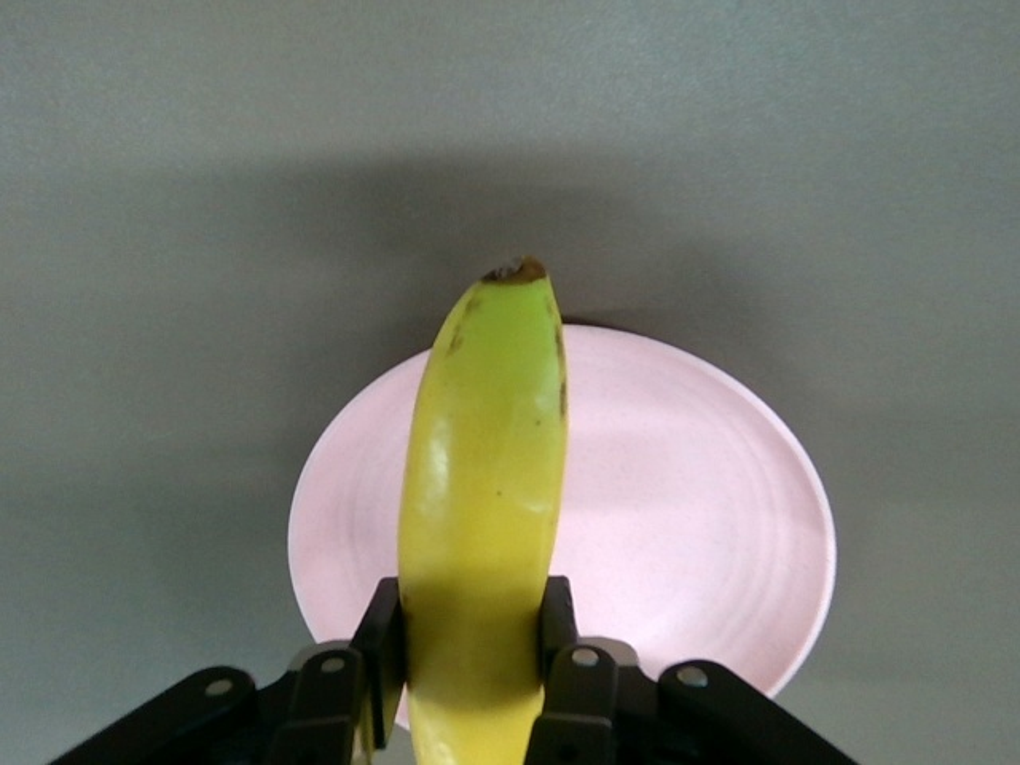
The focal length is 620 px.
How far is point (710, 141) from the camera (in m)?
0.19
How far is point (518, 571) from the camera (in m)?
0.13
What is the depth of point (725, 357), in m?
0.21
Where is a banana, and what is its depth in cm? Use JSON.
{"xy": [486, 453], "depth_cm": 12.5}
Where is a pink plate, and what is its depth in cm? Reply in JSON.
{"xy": [695, 542], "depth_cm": 23.9}
